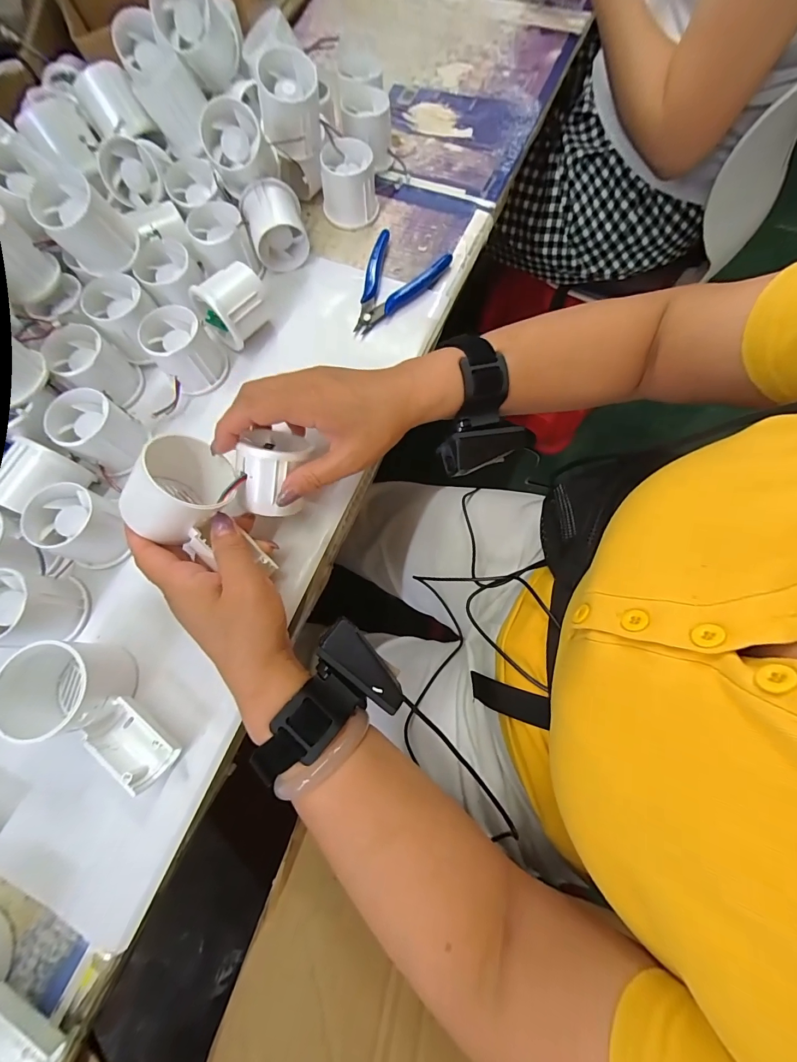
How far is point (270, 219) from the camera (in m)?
0.36
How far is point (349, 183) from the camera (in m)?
0.38
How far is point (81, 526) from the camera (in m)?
0.29
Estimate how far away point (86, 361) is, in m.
0.32
